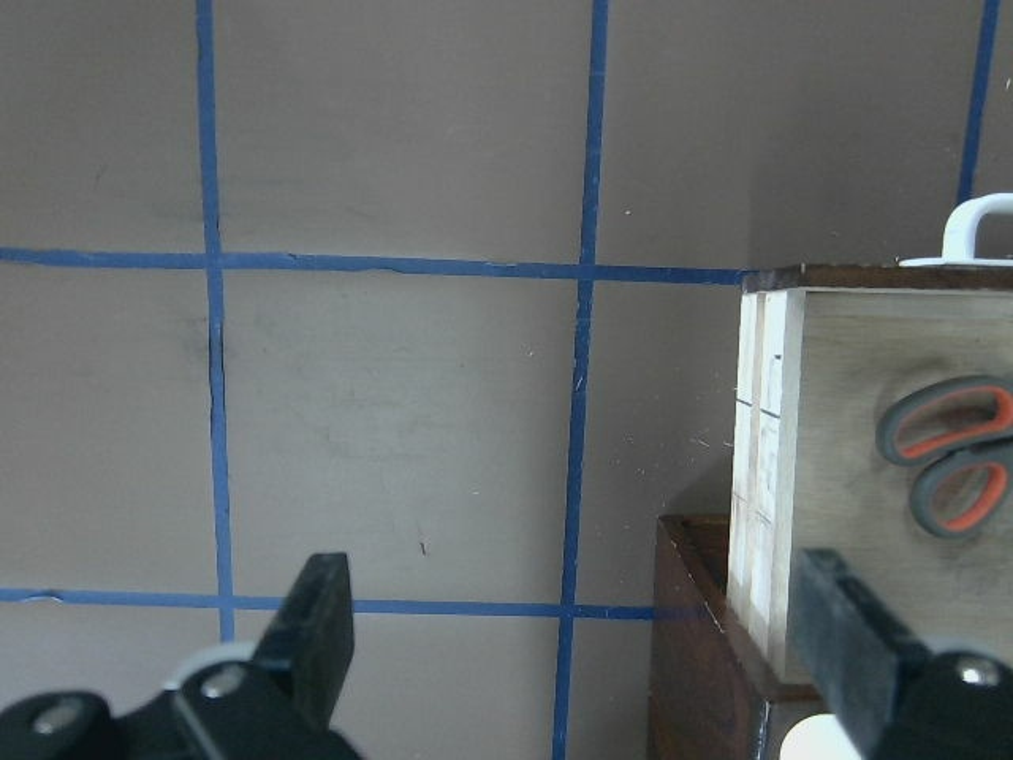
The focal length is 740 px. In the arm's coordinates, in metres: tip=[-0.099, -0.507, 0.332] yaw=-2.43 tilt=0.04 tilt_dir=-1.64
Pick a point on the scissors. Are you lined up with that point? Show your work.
Scissors: at (955, 423)
Where the gripper would land: (532, 349)
Gap right in the picture ~ 0.212 m
Gap up in the picture ~ -0.025 m
Picture right, in the arm's axes = (cos(yaw), sin(yaw)) = (cos(-2.43), sin(-2.43)) = (-0.757, -0.653)
Picture up, in the arm's axes = (-sin(yaw), cos(yaw)) = (0.653, -0.757)
Move = gap right * picture right + gap up * picture up = 0.212 * (-0.757, -0.653) + (-0.025) * (0.653, -0.757) = (-0.177, -0.120) m
New position = tip + move = (-0.099, -0.507) + (-0.177, -0.120) = (-0.276, -0.627) m
Distance to move = sqrt((-0.177)**2 + (-0.120)**2) = 0.214 m
Lined up (within 0.02 m)? 0.214 >= 0.02, so no
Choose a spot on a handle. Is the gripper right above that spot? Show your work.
Handle: at (955, 391)
Where the gripper would land: (532, 349)
Gap right in the picture ~ 0.209 m
Gap up in the picture ~ -0.009 m
Picture right, in the arm's axes = (cos(yaw), sin(yaw)) = (cos(-2.43), sin(-2.43)) = (-0.757, -0.653)
Picture up, in the arm's axes = (-sin(yaw), cos(yaw)) = (0.653, -0.757)
Move = gap right * picture right + gap up * picture up = 0.209 * (-0.757, -0.653) + (-0.009) * (0.653, -0.757) = (-0.164, -0.130) m
New position = tip + move = (-0.099, -0.507) + (-0.164, -0.130) = (-0.263, -0.637) m
Distance to move = sqrt((-0.164)**2 + (-0.130)**2) = 0.209 m
Lined up (within 0.02 m)? 0.209 >= 0.02, so no
